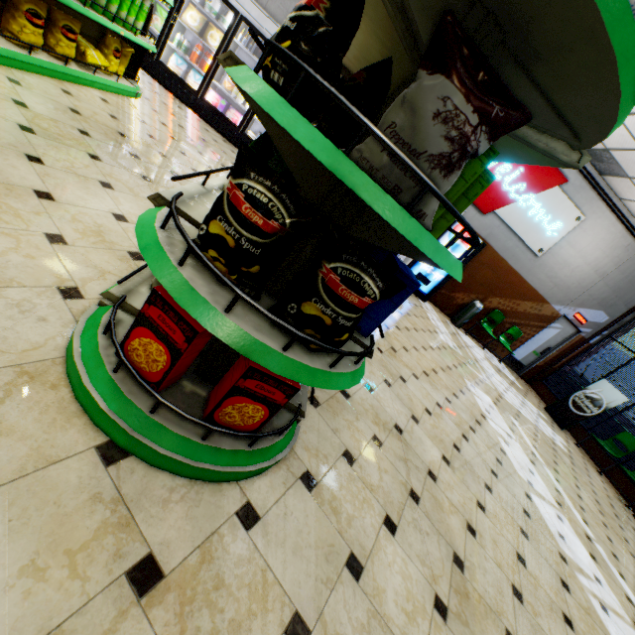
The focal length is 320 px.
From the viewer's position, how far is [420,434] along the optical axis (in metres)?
3.04

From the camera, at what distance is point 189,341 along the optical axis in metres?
1.22

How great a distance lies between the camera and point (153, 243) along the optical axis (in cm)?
110

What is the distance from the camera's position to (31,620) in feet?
2.73

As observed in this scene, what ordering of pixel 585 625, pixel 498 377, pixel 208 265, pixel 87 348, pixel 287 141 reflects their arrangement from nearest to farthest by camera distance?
pixel 208 265 < pixel 287 141 < pixel 87 348 < pixel 585 625 < pixel 498 377

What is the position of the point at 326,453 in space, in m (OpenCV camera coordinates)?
(0.06, 0.86, 2.01)

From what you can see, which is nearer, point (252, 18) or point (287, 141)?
point (287, 141)

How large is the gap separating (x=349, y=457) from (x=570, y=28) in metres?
2.16

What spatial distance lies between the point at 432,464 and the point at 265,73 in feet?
9.71

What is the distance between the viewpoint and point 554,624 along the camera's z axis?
2281 mm

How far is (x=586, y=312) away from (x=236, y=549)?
471 inches

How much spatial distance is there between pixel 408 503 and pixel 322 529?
33.8 inches

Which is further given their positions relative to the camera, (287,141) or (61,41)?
(61,41)

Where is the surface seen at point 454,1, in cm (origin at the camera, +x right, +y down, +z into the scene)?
(40, -93, 93)

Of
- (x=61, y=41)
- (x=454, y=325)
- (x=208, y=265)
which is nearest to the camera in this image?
(x=208, y=265)

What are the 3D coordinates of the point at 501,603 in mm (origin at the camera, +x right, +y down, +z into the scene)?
(1202, 1870, 2074)

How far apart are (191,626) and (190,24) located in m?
8.83

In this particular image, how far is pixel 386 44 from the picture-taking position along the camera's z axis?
166cm

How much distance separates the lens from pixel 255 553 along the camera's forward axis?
51.6 inches

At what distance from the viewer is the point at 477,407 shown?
4.95 m

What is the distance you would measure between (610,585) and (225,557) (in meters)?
4.56

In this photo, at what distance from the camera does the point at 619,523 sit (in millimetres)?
5555
